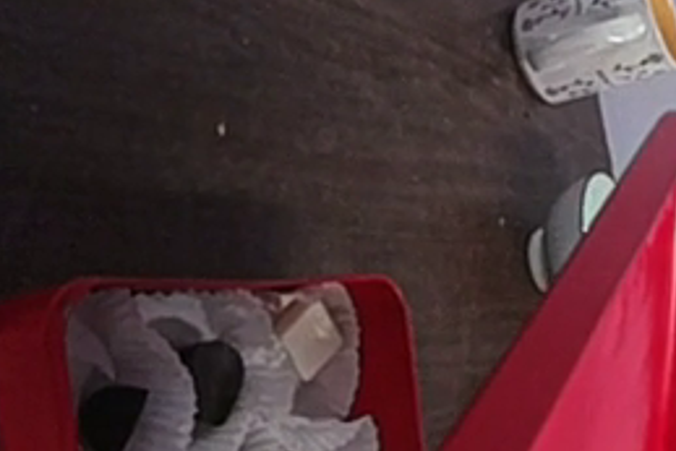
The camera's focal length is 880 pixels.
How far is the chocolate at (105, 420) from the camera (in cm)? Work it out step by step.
True size ≈ 2.6 cm
Opposite edges: (91, 449), (122, 386)
Apparent size = sqrt((122 - 91)^2 + (449 - 386)^2) = 70 px
Depth = focal length * true size / apparent size = 880 * 2.6 / 70 = 32.7 cm
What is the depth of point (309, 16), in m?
0.47
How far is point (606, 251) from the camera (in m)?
0.13
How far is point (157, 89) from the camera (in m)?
0.38
